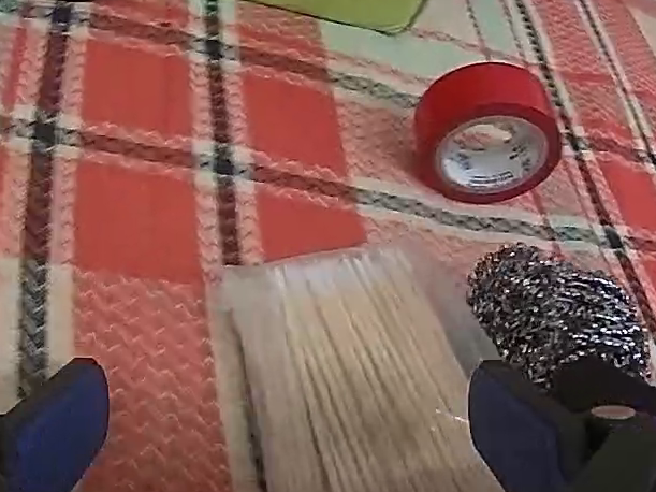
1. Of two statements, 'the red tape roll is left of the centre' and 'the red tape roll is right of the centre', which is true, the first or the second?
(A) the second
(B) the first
(A) the second
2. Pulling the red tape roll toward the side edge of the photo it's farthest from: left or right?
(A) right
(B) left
(B) left
